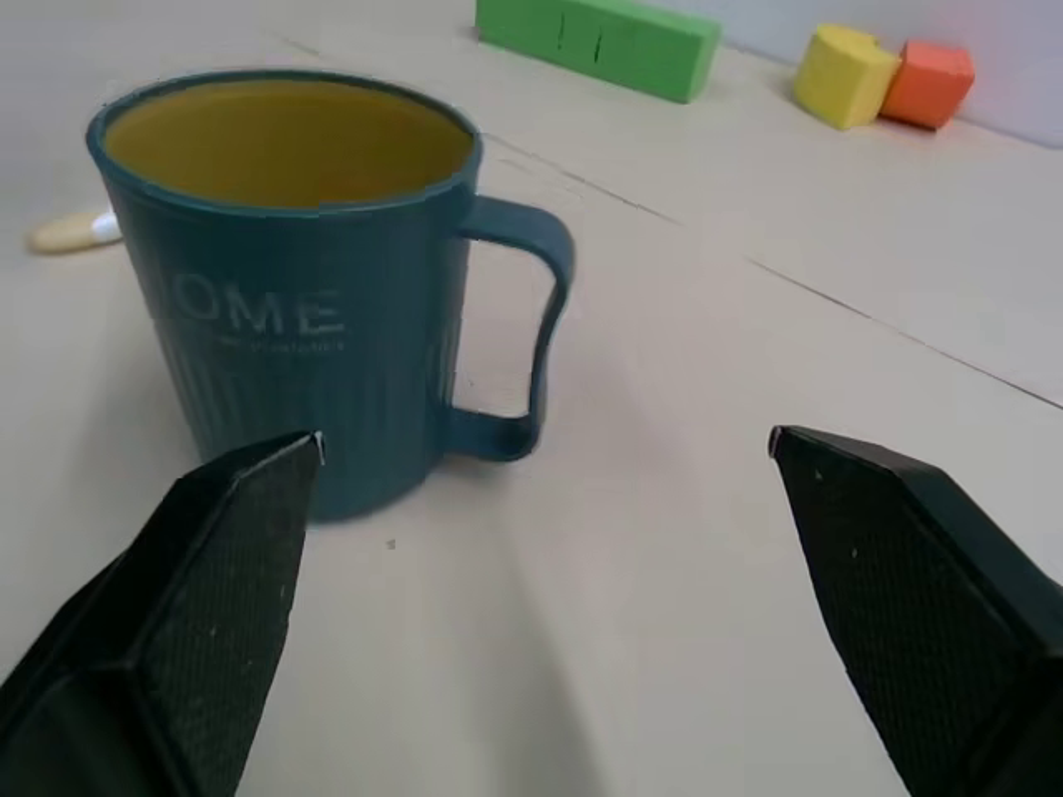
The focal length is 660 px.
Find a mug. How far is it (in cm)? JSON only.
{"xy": [253, 256], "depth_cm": 11.2}
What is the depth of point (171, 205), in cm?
10.7
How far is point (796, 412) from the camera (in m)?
0.227
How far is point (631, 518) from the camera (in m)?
0.179
